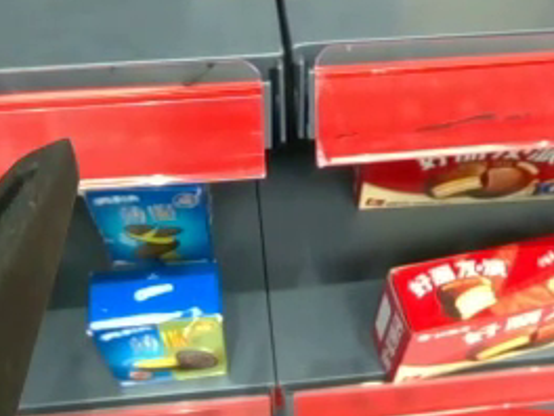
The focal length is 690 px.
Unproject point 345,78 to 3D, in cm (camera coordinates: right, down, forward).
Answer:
(2.5, -4.7, 24.8)

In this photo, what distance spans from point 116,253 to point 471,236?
0.34 metres

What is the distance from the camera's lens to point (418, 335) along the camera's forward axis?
20.34 inches

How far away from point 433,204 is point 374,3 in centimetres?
45.9

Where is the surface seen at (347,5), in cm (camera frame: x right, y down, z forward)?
(2.7, -7.8, 26.0)

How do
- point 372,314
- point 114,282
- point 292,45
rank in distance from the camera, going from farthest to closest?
point 372,314, point 114,282, point 292,45

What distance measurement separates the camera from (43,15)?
25.9 centimetres

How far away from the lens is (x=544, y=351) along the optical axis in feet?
1.95

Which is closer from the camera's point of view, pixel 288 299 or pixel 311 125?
pixel 311 125

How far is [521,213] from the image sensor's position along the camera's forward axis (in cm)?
68.2

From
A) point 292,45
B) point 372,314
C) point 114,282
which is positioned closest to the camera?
point 292,45

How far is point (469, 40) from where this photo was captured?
0.823 feet

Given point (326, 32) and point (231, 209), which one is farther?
point (231, 209)

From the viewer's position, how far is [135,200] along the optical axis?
1.869 feet

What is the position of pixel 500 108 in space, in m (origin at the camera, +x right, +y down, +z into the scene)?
(0.086, -0.038, 0.258)

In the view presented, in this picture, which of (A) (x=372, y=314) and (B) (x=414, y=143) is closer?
(B) (x=414, y=143)

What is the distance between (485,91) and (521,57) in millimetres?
18

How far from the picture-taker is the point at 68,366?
60.2 cm

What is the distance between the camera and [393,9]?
0.847 feet

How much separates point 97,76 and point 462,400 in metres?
0.47

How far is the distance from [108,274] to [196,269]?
0.07 metres

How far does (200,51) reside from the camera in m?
0.25

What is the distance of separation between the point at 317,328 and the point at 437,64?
40.9 cm
